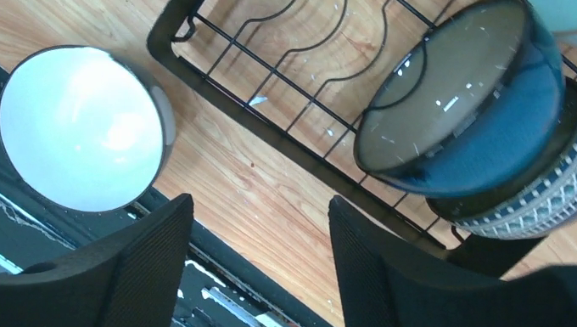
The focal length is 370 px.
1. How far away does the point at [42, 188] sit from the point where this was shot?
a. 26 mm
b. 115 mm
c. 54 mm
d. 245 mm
d
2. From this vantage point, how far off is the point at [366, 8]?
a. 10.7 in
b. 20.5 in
a
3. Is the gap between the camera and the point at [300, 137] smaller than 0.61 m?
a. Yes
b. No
a
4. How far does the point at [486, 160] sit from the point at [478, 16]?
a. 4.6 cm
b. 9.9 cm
b
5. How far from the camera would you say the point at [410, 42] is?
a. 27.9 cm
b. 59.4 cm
a
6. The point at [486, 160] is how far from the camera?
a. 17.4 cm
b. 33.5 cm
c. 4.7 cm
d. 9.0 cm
a
